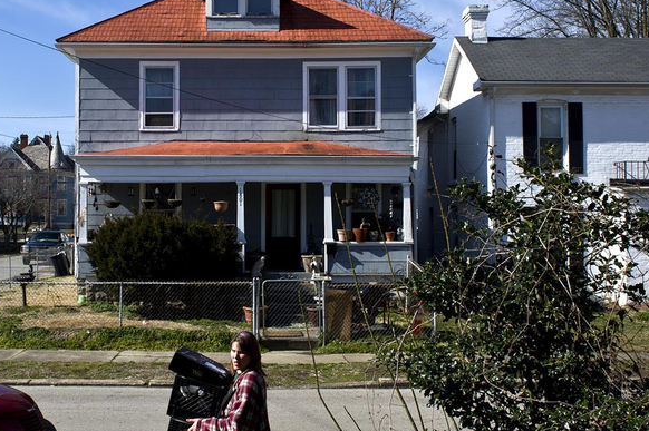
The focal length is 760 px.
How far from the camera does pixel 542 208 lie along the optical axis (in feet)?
11.8

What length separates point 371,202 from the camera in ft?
63.2

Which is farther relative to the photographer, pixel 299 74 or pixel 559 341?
pixel 299 74

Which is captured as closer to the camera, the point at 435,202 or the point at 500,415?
the point at 500,415

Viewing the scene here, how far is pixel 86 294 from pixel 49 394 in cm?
652

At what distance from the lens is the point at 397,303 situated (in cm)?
453

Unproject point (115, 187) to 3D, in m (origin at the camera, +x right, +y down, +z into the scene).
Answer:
(-5.62, -0.75, 20.00)

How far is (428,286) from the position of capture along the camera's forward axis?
3690 millimetres

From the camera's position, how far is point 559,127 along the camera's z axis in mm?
22317

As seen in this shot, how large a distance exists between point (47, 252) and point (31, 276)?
709 centimetres

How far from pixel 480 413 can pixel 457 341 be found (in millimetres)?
336

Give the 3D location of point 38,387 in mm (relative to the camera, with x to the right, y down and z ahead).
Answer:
(-4334, 2605, 11250)

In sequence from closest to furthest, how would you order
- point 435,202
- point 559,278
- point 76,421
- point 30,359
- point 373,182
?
point 559,278, point 76,421, point 30,359, point 373,182, point 435,202

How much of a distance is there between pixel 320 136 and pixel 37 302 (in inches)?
330

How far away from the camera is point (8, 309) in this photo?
16437mm

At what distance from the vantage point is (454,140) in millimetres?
25875

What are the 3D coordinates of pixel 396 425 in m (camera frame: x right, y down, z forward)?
(0.89, 2.66, 9.84)

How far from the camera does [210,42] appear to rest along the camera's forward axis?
65.1 ft

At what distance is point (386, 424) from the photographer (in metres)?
9.92

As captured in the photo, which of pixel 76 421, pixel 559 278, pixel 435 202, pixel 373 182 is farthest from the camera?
pixel 435 202

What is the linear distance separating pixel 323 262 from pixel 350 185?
373 cm

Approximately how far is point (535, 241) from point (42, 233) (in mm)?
43024
